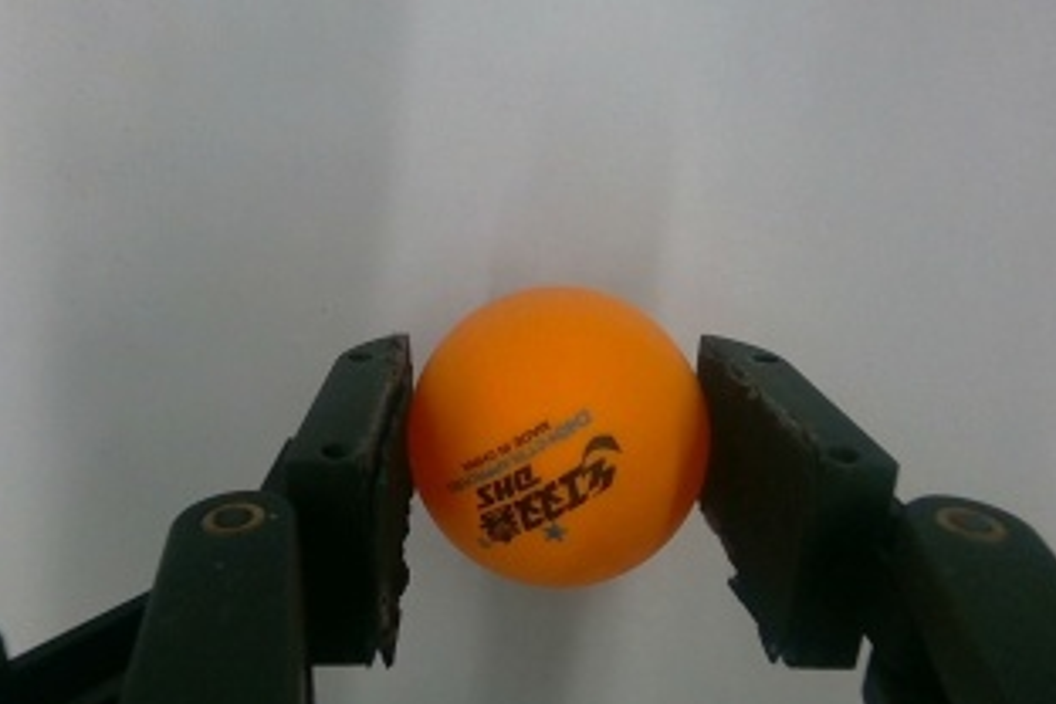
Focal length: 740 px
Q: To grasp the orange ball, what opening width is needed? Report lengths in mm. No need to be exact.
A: Approximately 33 millimeters.
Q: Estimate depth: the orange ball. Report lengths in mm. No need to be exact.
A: 73 millimeters.
